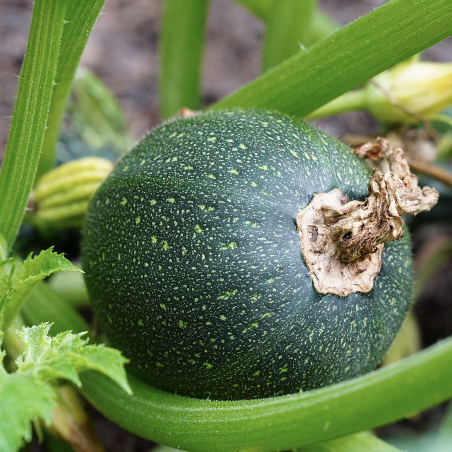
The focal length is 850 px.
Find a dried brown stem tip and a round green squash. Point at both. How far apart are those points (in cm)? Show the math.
Dried brown stem tip: at (360, 224), depth ≈ 26.3 cm
Round green squash: at (233, 260), depth ≈ 25.9 cm
Difference in the image plane ≈ 4.0 cm
Depth difference = 26.3 - 25.9 = 0.4 cm
Total distance = √(difference in the image plane² + depth difference²) = √(4.0² + 0.4²) = 4.0 cm
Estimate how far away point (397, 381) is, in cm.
21.9
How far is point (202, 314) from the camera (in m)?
0.262
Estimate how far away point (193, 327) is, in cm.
26.3
